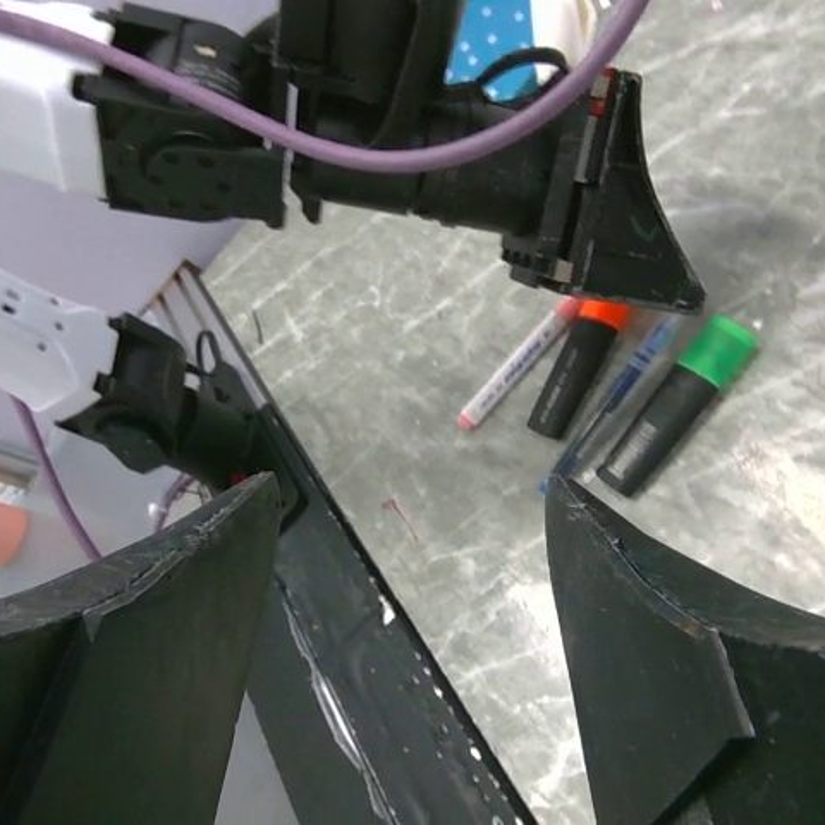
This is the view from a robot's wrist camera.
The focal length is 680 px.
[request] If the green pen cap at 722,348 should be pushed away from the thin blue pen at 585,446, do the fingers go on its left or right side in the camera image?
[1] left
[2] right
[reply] [1]
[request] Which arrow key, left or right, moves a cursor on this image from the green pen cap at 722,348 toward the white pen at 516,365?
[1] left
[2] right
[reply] [1]
